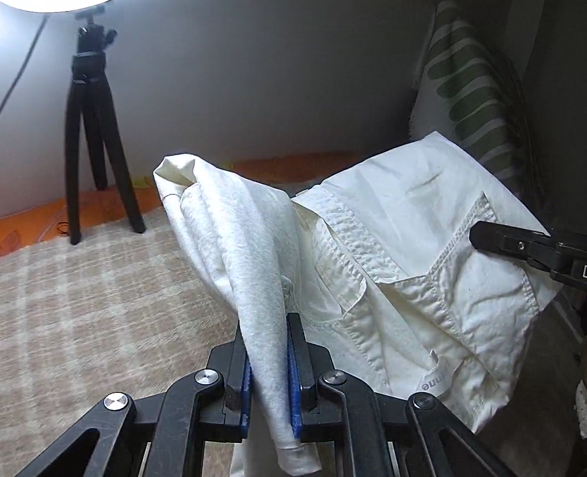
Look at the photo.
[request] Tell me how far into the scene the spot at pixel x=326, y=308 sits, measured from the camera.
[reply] 13.9 cm
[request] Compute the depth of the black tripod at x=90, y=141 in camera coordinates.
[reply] 22.7 cm
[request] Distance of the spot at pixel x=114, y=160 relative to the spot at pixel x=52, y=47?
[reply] 13.7 cm
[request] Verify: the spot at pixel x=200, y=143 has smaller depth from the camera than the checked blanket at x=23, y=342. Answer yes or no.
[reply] no
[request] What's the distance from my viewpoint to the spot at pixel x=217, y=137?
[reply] 35.8 cm
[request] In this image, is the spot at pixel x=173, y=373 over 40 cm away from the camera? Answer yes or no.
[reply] no
